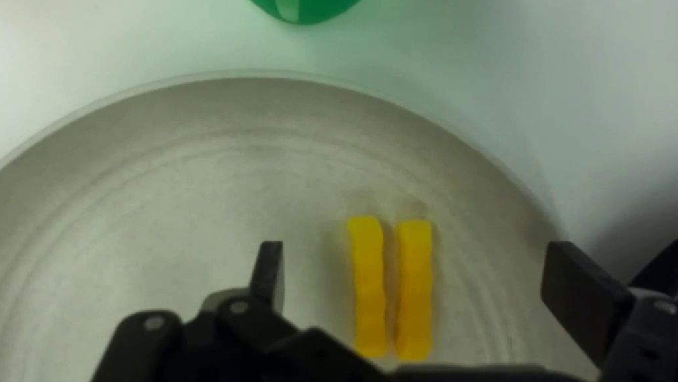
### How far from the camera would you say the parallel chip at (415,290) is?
176mm

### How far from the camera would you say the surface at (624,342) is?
97mm

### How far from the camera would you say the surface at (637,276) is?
176mm

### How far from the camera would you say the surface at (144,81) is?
183mm

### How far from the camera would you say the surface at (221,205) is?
181mm

